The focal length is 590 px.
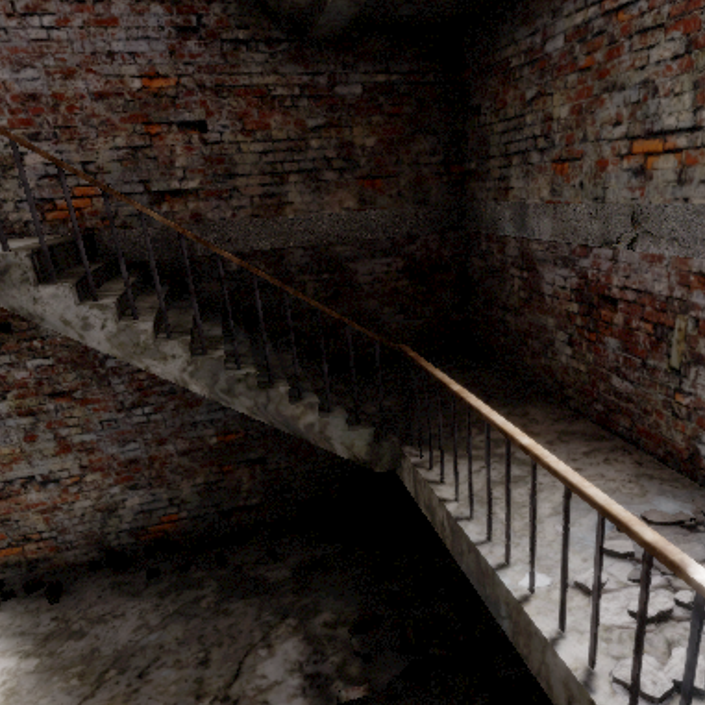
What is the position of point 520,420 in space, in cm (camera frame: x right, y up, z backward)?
(145, -60, -489)

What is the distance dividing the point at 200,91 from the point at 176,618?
4987 mm

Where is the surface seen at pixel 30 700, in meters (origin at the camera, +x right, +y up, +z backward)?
(-2.65, -2.90, -4.86)

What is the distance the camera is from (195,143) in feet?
20.2

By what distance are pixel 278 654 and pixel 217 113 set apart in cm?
502

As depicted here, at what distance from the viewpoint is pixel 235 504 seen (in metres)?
7.04

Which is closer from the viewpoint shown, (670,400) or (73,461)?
(670,400)

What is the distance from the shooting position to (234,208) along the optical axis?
20.8 ft

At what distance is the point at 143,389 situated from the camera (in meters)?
6.55

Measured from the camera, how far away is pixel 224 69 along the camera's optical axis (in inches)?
239

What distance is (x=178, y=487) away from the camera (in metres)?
6.85

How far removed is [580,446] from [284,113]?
429 cm

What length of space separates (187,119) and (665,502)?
5.33 metres

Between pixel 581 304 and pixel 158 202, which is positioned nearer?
pixel 581 304

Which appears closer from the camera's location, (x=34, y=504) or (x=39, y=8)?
(x=39, y=8)

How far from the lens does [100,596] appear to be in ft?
20.2

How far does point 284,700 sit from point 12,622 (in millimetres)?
3156

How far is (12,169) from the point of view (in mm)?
5918

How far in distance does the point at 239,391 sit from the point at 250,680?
2481 millimetres

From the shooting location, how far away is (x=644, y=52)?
3.75 m

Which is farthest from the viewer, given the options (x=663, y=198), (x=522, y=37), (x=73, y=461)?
(x=73, y=461)

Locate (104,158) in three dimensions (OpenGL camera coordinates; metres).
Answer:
(-2.23, 1.72, -6.04)

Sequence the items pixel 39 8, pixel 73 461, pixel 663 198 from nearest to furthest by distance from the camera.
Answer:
1. pixel 663 198
2. pixel 39 8
3. pixel 73 461
